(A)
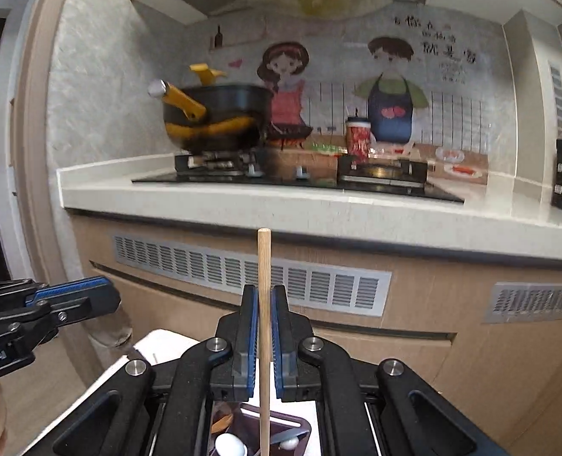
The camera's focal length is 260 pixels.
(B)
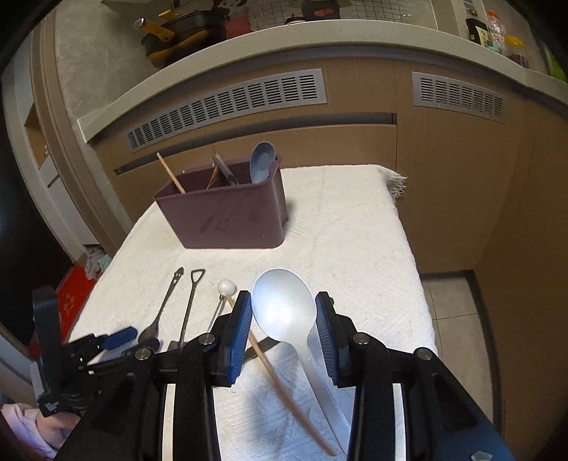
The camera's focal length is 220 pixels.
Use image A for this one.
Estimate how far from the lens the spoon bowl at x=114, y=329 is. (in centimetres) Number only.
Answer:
12.0
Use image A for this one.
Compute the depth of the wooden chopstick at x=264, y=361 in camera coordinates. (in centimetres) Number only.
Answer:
11.6
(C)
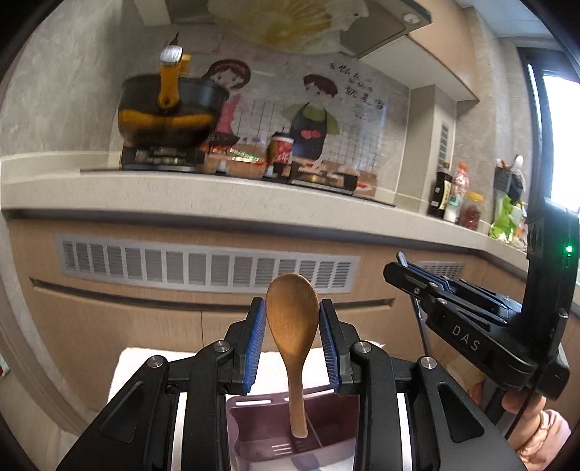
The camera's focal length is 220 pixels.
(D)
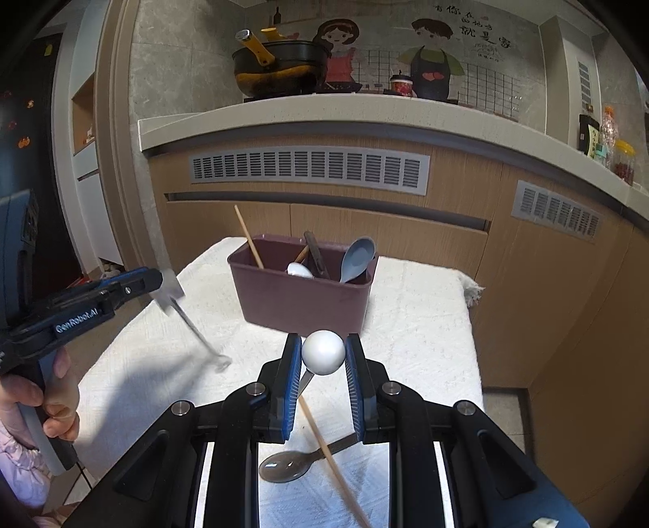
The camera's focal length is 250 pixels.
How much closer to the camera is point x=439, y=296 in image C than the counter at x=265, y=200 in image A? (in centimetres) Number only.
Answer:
24.6
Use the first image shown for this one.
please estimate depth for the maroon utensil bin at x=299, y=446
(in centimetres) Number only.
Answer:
21.7
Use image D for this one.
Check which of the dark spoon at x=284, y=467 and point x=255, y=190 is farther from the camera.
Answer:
point x=255, y=190
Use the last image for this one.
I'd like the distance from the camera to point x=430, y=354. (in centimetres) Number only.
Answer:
31.0
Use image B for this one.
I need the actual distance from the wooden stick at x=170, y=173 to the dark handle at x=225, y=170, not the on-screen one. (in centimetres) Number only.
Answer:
10.5
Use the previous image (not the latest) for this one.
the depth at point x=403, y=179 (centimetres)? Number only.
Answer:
102.0
